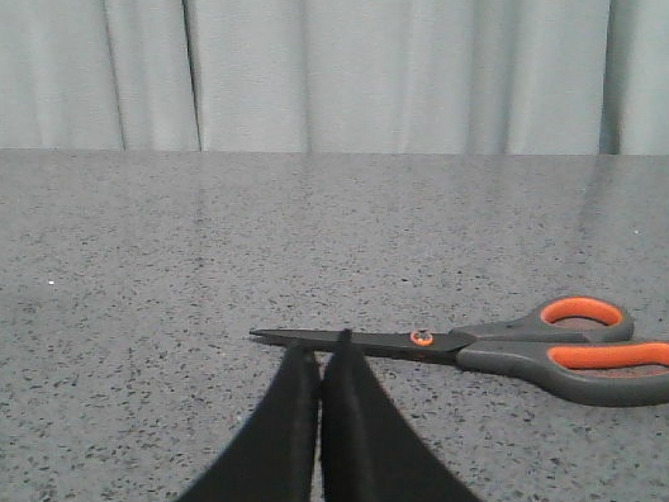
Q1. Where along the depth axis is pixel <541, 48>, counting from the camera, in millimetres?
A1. 576 mm.

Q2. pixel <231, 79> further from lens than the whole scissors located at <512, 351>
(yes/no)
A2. Yes.

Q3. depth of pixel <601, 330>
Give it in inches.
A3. 12.0 in.

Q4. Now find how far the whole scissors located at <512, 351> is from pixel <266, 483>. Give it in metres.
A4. 0.231 m.

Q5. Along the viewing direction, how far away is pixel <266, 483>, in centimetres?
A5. 7.3 cm.

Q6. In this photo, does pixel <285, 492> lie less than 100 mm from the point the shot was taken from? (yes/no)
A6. Yes.

